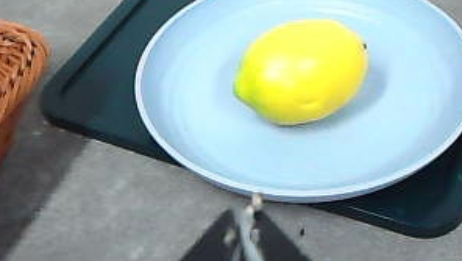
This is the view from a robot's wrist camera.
what depth is the lemon at
[A] 797 mm
[B] 371 mm
[C] 173 mm
[D] 1710 mm
B
Give your best guess for how wide the lemon is.
[A] 71 mm
[B] 184 mm
[C] 114 mm
A
Tell me how far into the scene the black tray sits, measured from the camera.
[A] 214 mm
[B] 460 mm
B
